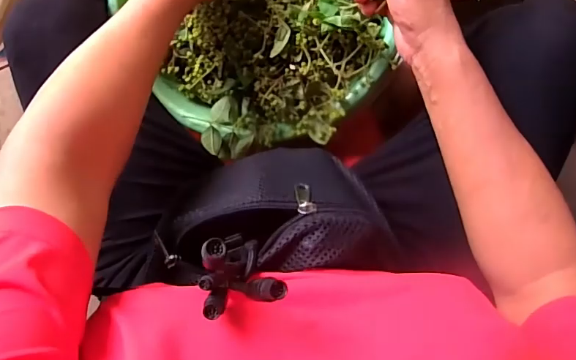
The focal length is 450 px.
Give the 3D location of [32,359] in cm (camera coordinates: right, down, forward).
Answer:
(-11.0, 8.2, 16.3)

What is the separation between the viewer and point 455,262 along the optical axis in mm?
381

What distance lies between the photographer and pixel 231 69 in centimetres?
51.2

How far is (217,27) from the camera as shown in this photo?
47.8 centimetres

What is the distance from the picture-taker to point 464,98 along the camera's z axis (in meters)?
0.332

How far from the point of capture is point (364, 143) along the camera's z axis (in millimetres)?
658

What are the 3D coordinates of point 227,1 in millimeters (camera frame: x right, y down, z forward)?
(-66, -203, 478)

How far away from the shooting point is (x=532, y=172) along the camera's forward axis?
1.026 ft

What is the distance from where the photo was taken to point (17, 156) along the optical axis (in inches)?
9.18

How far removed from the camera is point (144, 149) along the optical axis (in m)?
0.457

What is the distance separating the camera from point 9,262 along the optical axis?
0.608ft
